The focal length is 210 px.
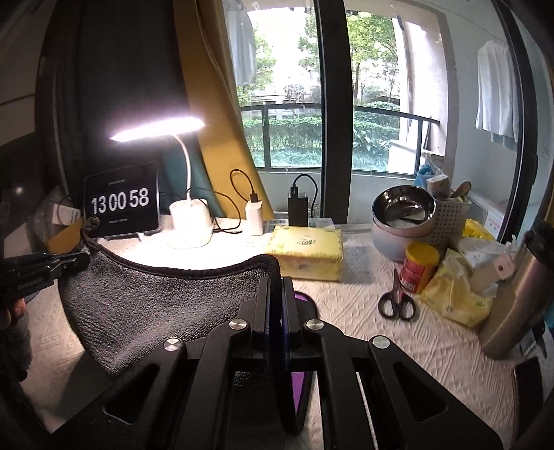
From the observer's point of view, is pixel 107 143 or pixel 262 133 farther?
pixel 262 133

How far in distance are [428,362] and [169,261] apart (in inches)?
17.89

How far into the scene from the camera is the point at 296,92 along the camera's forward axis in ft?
6.077

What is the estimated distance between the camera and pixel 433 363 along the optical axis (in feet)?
0.523

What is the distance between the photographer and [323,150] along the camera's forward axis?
1.723 feet

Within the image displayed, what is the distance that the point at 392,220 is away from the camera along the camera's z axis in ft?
1.103

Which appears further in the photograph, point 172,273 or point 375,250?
point 375,250

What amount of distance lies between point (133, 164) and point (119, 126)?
0.119 meters

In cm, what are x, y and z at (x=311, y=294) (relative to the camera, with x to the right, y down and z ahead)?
(5.3, 10.0, 29.8)

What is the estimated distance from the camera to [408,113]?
1.553m

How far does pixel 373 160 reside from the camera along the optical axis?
2.142 meters

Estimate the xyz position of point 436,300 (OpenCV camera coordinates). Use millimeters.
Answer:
(228, 104, 225)

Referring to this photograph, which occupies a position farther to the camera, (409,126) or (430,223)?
(409,126)

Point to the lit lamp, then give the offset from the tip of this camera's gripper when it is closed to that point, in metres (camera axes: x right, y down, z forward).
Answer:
(158, 129), offset (-0.176, -0.182, 0.133)

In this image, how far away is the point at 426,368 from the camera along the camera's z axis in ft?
0.518

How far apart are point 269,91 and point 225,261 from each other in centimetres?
205.5

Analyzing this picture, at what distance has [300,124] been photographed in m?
2.065

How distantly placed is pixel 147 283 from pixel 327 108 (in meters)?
0.517
